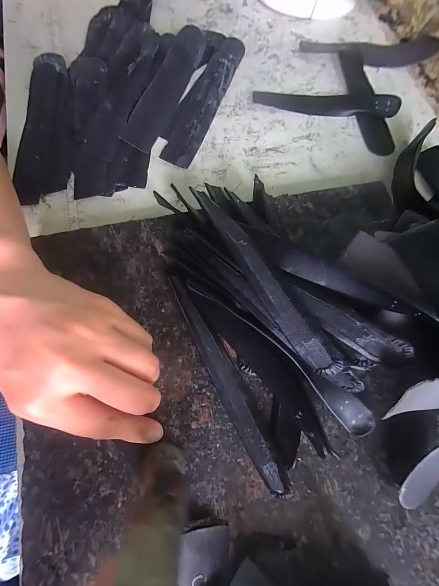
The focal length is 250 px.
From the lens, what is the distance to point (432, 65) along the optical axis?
0.328 meters

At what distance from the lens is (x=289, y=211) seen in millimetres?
248

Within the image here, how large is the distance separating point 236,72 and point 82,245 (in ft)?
0.977

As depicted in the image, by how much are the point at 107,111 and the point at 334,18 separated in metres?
0.349

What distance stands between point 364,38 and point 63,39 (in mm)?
409

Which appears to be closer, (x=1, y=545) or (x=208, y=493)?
(x=208, y=493)

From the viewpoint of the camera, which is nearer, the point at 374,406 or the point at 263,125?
the point at 374,406

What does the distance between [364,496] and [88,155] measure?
402mm

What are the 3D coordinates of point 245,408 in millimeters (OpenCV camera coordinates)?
(20, 89, 196)

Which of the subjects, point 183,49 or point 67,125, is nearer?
point 67,125

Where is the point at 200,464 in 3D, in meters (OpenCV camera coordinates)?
(-0.014, 0.127, 0.189)

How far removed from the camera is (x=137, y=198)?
27.7cm

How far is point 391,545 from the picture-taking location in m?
0.178

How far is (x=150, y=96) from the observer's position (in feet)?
0.984

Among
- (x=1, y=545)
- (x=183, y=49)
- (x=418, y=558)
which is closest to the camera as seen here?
(x=418, y=558)

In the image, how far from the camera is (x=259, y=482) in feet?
0.614

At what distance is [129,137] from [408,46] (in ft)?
1.275

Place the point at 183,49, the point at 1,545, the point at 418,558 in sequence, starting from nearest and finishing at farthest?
the point at 418,558 < the point at 1,545 < the point at 183,49

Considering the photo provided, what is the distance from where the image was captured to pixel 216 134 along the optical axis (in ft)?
0.993

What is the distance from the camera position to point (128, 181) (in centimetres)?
27.6

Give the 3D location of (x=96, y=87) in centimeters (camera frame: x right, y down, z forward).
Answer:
(-14.9, -24.8, 30.7)

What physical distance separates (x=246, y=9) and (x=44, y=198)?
0.392 m

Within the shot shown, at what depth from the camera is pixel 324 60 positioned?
337 millimetres
